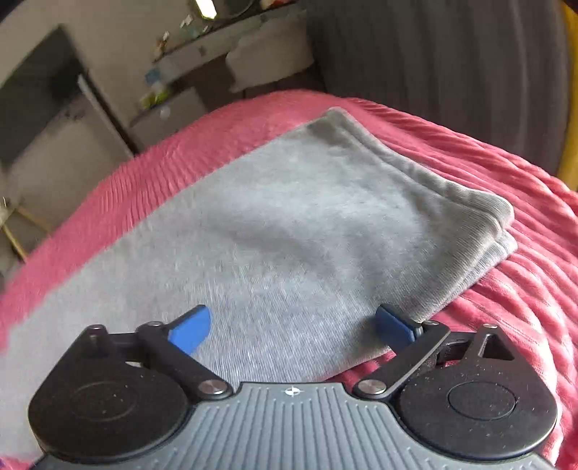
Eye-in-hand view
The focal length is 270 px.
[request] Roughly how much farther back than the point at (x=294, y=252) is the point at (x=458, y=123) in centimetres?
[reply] 57.4 cm
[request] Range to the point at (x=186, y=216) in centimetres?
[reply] 25.1 cm
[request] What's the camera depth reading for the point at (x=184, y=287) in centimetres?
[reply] 18.8 cm
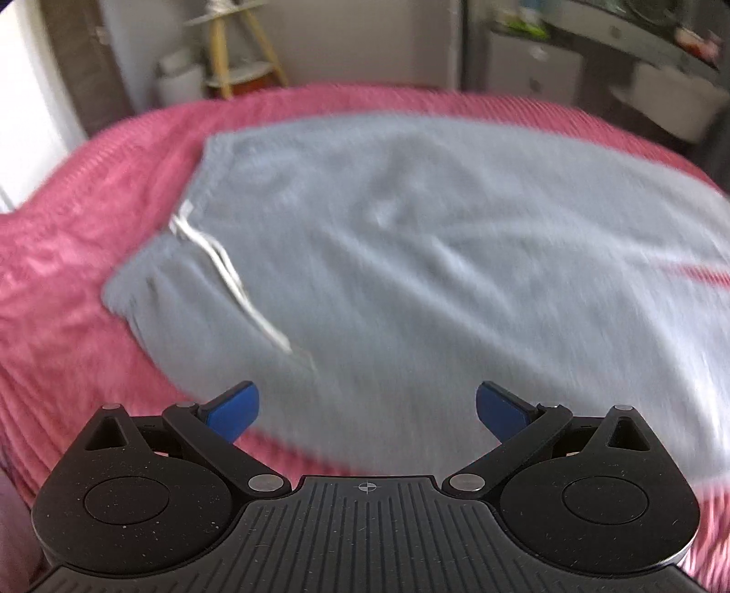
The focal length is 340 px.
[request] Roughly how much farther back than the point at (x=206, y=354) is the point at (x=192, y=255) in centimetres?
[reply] 5.0 cm
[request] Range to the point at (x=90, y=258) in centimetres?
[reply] 38.5 cm
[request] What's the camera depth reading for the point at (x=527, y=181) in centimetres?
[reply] 35.5 cm
